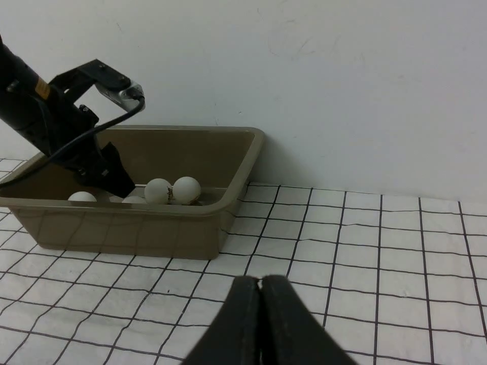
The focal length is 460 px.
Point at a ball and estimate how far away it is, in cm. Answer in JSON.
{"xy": [186, 189], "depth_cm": 63.4}
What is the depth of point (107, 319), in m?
0.476
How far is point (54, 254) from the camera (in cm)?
58.8
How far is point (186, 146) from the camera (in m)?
0.677
